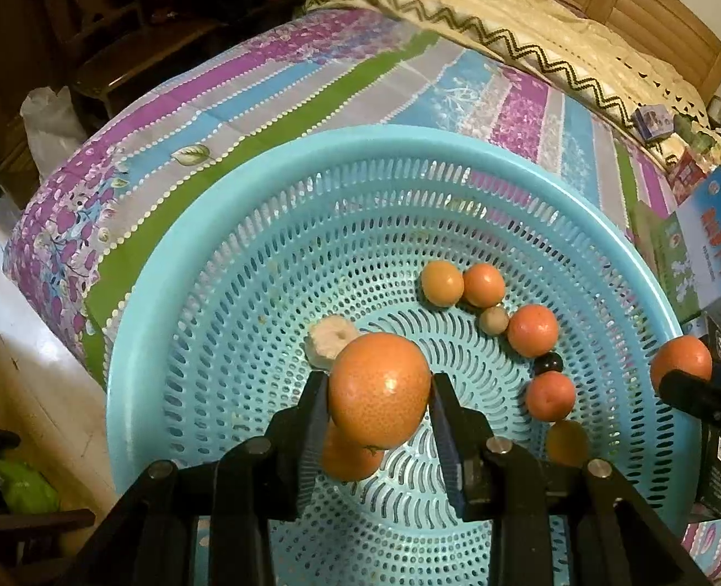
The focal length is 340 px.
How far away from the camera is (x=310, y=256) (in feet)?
0.763

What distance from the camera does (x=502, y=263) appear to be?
0.904ft

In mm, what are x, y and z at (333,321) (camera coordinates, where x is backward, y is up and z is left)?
(-225, -19, 18)

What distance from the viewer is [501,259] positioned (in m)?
0.273

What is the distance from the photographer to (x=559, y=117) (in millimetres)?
480

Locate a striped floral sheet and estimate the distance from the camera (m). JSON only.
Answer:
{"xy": [330, 84], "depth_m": 0.398}

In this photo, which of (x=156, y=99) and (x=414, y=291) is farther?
(x=156, y=99)

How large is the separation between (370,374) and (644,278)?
234mm

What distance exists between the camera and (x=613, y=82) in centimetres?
55.5

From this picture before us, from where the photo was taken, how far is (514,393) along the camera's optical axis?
0.243 meters

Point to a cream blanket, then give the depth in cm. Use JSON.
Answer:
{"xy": [494, 23], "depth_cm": 53.0}

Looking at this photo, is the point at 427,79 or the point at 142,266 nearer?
the point at 142,266

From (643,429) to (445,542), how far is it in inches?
6.60

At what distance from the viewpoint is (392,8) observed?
1.881ft

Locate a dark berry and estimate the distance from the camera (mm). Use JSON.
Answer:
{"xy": [549, 365], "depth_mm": 242}

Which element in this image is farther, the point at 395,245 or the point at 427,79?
the point at 427,79

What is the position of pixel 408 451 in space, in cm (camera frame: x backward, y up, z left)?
(-21.1, -10.8, -3.1)

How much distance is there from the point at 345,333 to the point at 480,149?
165 millimetres

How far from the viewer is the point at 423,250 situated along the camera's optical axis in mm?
271

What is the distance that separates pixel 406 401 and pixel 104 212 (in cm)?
32.1

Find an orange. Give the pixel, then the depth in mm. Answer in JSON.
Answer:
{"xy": [380, 390], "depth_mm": 102}

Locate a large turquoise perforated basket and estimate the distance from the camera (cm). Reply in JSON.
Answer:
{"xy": [176, 326], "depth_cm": 13.4}
